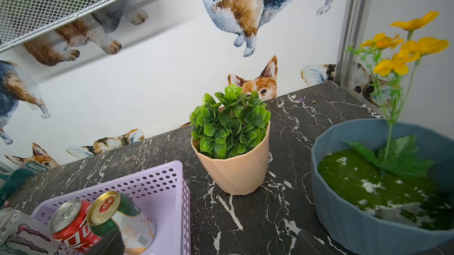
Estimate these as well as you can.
(1) If the camera pans steadily, which direction, right or left, keeps the red can @ x=68, y=227 in view the longest?
Solution: left
(2) If this photo were mirrored left to right, would the red can @ x=68, y=227 end up on the right half?
Solution: yes
